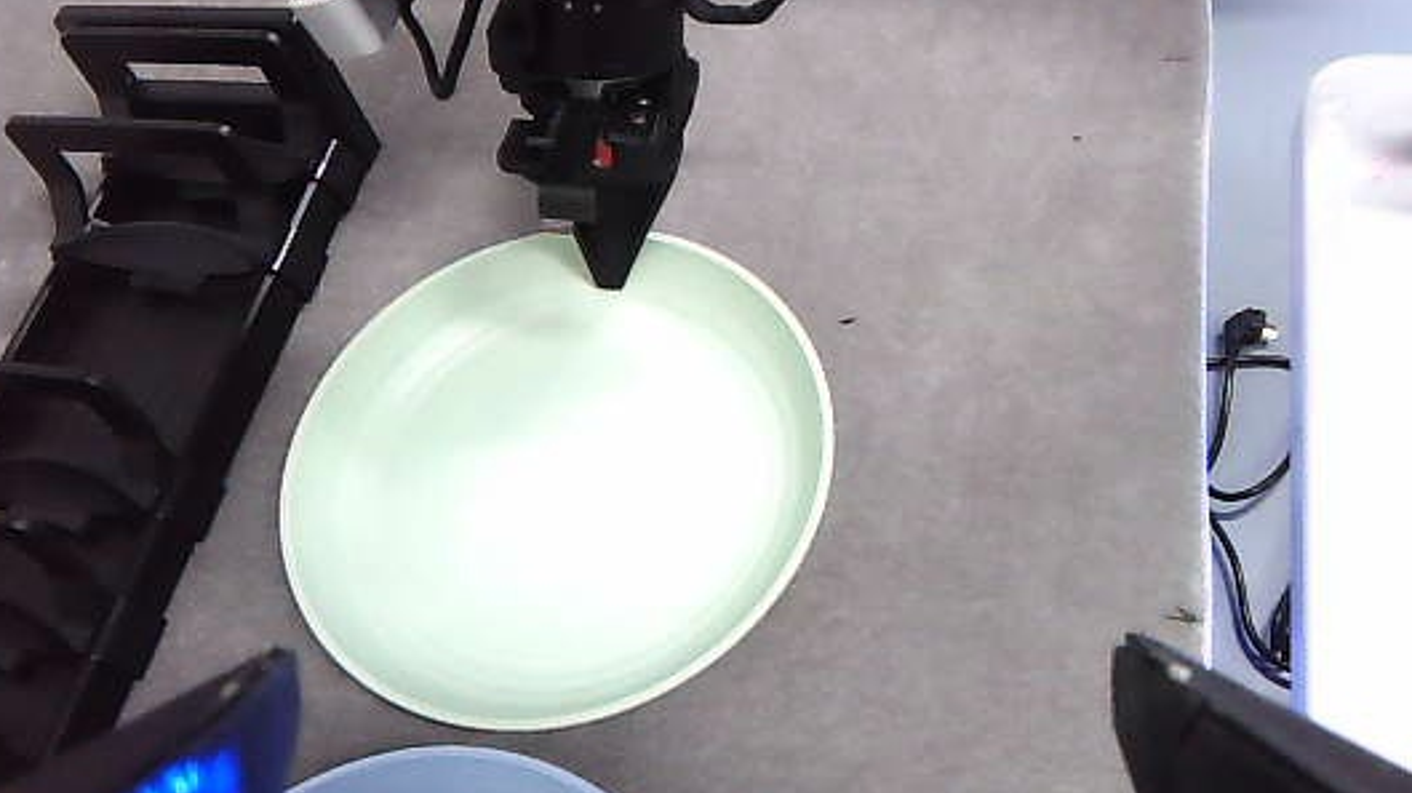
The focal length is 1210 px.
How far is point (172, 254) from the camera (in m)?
0.521
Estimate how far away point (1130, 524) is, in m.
0.404
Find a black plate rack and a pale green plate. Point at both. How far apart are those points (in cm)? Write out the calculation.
Black plate rack: pixel (9, 615), depth: about 43.4 cm
Pale green plate: pixel (556, 489), depth: about 44.7 cm
Difference across the image: about 19.8 cm
Depth difference = 44.7 - 43.4 = 1.3 cm
Straight-line distance = sqrt(difference across the image^2 + depth difference^2) = sqrt(19.8^2 + 1.3^2) = 19.8 cm
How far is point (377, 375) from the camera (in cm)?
47.4
